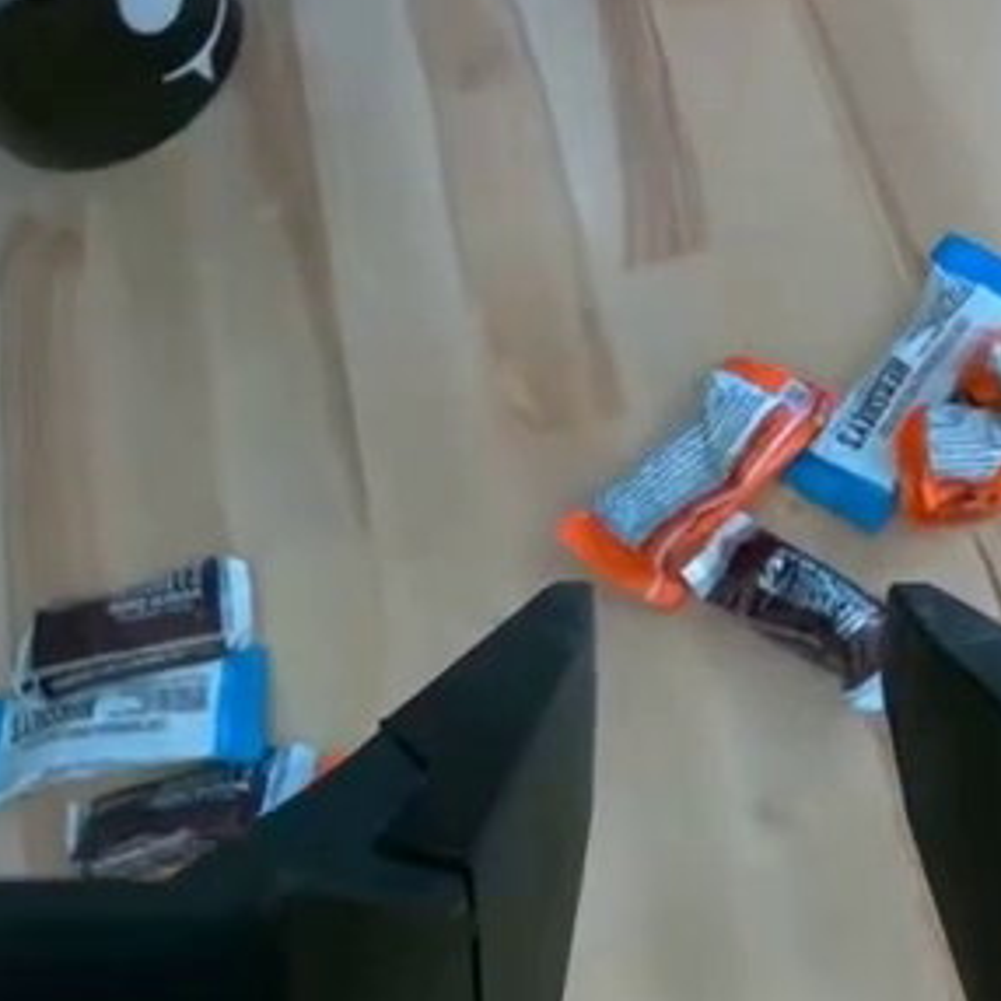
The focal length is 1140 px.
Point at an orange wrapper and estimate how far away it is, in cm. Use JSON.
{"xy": [649, 526], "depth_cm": 32.6}
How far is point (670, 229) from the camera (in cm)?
37.7
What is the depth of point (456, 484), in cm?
35.7
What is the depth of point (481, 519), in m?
0.352
